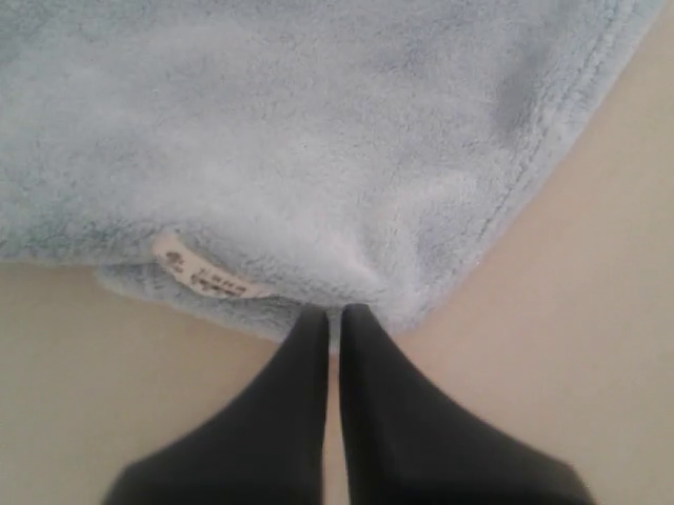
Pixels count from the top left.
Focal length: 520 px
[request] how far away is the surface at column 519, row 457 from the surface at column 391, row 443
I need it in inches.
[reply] 0.6 in
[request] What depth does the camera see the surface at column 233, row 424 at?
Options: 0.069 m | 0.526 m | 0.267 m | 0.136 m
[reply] 0.069 m
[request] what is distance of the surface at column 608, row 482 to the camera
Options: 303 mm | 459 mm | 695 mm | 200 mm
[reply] 200 mm
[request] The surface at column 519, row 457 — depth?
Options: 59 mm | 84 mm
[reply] 59 mm
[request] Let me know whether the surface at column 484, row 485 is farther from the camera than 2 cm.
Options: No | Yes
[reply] Yes
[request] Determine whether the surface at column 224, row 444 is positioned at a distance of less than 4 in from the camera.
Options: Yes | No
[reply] Yes
